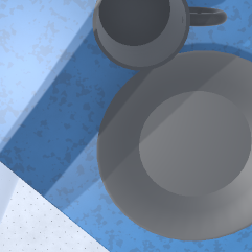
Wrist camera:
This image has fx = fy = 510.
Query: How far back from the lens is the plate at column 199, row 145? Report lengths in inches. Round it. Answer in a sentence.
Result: The plate at column 199, row 145 has a depth from the camera of 20 in.
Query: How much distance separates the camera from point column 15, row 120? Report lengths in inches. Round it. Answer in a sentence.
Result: From the viewpoint of this photo, point column 15, row 120 is 20 in away.
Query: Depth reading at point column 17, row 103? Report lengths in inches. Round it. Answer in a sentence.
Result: As far as I can tell, point column 17, row 103 is 20 in from the camera.
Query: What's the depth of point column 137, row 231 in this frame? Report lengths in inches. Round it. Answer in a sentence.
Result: Along the camera's viewing axis, point column 137, row 231 is 22 in out.
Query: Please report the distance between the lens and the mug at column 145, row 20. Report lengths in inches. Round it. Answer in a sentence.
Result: Relative to the camera, the mug at column 145, row 20 sits at a depth of 19 in.
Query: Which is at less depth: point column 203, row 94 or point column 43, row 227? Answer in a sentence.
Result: Weighing point column 203, row 94 against point column 43, row 227 for camera distance, the nearer is point column 203, row 94.
